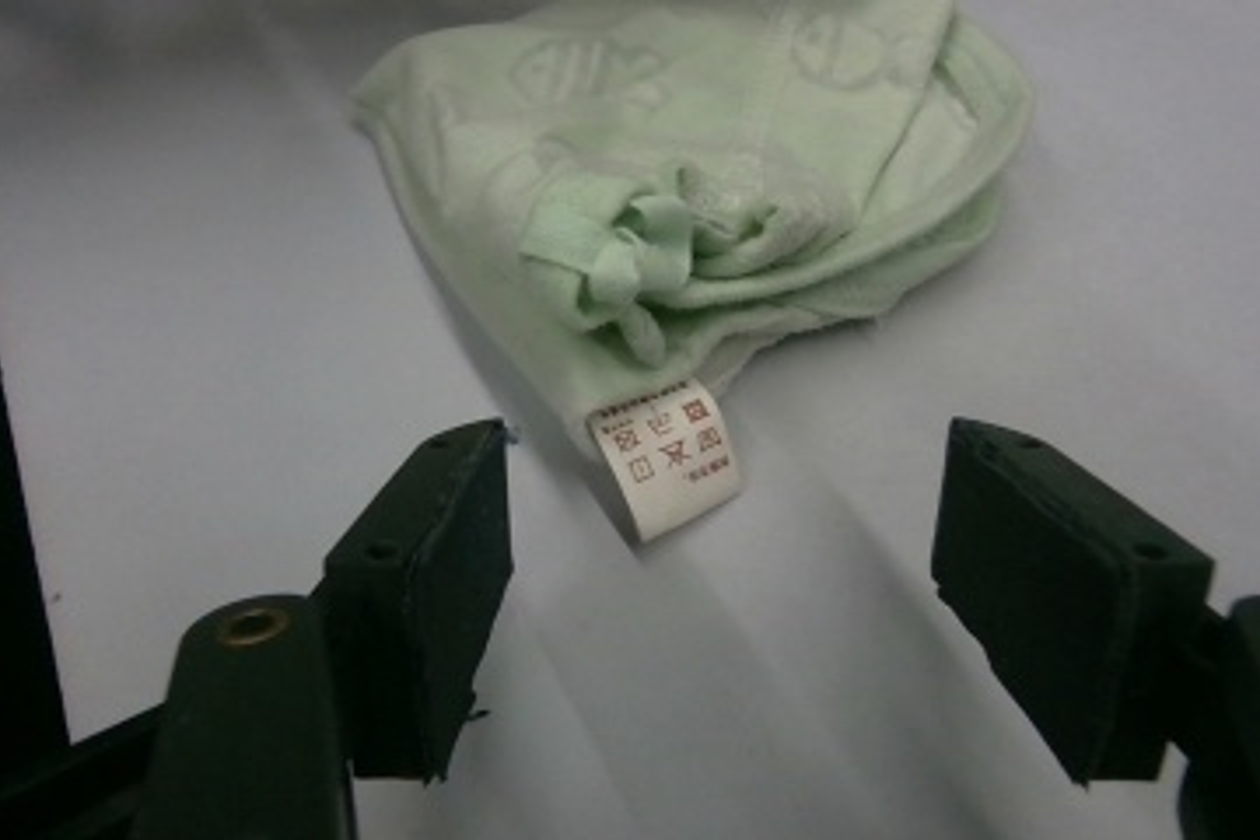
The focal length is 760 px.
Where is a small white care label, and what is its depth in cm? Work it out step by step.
Position in the image: (659, 432)
Edge pixels: (644, 398), (697, 512)
Span in pixels = sqrt((697 - 644)^2 + (512 - 398)^2) = 126 px
True span: about 2.0 cm
Depth = focal length * true span / span in pixels = 760 * 2.0 / 126 = 12.1 cm
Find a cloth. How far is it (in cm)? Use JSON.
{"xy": [691, 173], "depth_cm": 12.5}
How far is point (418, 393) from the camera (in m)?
0.14
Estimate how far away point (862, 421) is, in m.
0.13
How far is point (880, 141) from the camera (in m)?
0.16
